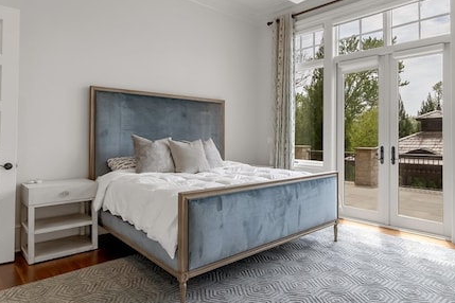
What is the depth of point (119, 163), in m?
3.602
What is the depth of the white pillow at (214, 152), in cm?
408.2
